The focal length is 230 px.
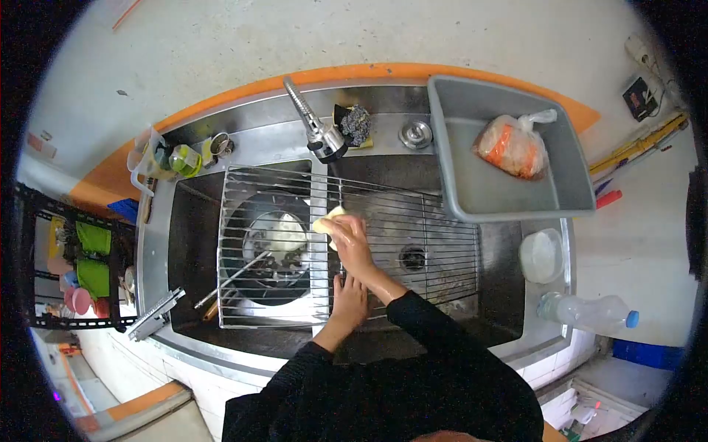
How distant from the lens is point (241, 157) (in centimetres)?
57.8

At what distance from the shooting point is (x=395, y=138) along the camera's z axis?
55.4 centimetres

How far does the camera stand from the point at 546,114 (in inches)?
16.80

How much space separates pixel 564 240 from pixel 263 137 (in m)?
0.944

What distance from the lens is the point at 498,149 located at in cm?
48.3

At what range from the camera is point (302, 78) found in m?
0.451

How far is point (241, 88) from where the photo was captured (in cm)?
44.7

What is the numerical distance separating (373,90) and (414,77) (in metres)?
0.114

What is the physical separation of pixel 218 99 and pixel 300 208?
1.580ft

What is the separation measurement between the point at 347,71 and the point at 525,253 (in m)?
0.631

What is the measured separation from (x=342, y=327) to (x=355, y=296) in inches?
3.13

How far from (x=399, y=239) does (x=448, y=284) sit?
0.830ft

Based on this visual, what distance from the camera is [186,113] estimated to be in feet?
1.479

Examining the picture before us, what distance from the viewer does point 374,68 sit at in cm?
43.4

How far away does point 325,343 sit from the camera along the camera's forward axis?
386 mm

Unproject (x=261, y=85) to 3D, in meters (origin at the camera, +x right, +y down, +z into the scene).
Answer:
(-0.245, -0.344, 0.453)

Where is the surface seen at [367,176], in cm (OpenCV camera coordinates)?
(3.2, -16.2, 79.0)

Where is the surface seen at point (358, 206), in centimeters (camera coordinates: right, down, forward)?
(-0.1, -5.8, 83.0)
